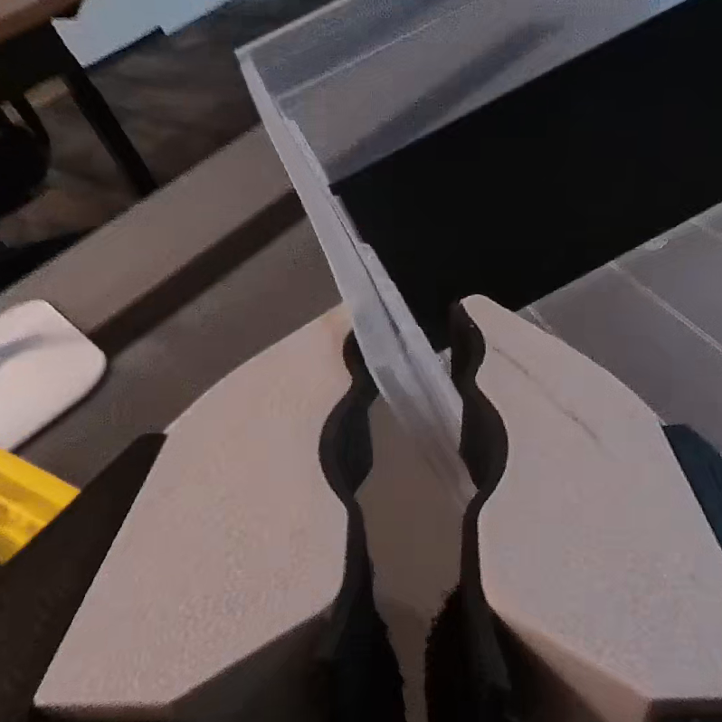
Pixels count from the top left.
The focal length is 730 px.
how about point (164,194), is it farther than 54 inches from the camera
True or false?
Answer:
False.
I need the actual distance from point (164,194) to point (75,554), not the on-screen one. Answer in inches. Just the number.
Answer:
21.9
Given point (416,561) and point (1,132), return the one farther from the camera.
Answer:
point (1,132)
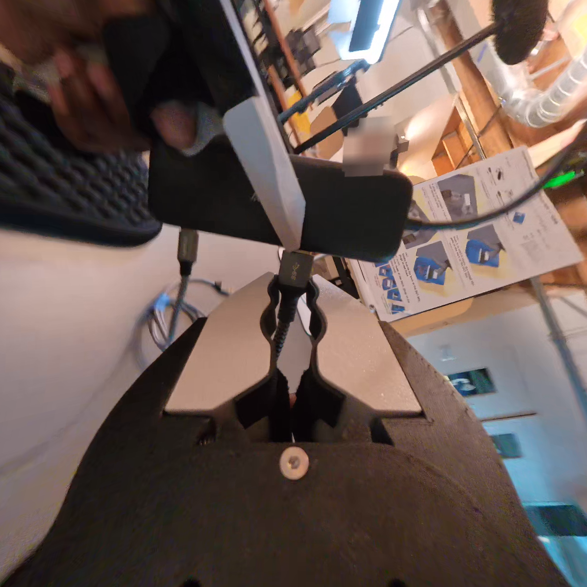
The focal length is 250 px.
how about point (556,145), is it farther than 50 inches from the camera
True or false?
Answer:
True.
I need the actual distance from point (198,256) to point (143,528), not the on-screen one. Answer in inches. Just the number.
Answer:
12.1
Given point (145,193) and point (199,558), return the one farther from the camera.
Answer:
point (145,193)
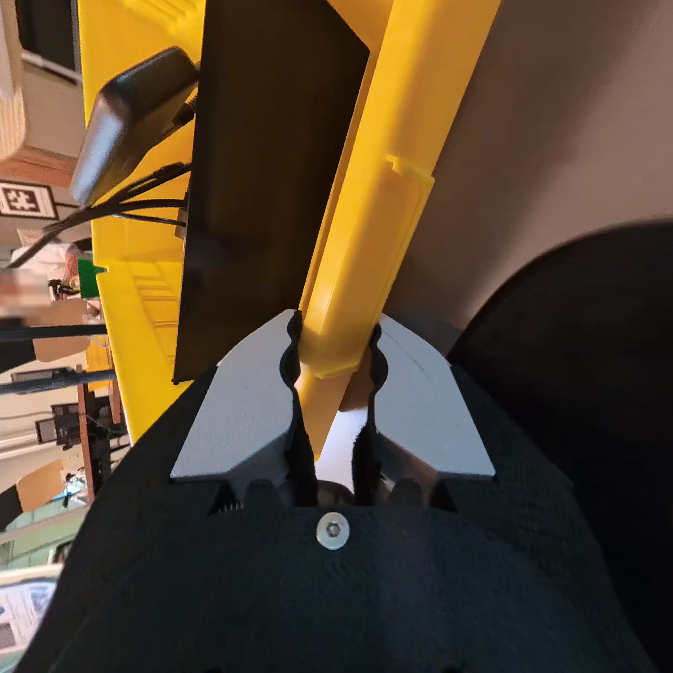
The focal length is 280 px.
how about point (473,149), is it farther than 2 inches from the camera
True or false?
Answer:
True.
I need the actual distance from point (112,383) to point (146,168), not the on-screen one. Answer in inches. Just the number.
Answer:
73.6
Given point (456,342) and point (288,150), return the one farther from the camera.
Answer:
point (288,150)
